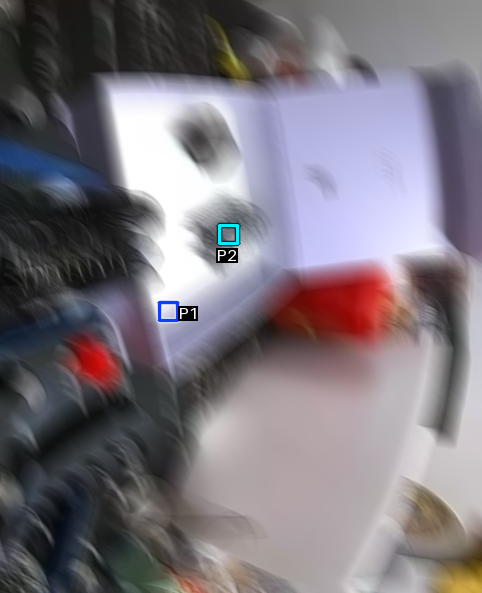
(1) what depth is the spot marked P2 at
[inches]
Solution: 14.9 inches.
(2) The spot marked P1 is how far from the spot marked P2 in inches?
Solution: 4.1 inches.
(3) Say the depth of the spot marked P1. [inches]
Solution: 13.4 inches.
